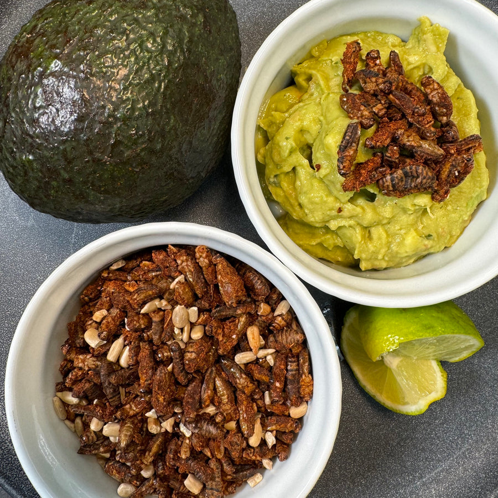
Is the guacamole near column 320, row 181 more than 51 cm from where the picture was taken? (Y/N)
N
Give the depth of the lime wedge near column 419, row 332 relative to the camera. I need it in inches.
about 8.9 in
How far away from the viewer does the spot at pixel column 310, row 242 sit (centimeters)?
about 22.6 cm
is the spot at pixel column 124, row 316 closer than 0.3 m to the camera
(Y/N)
Y
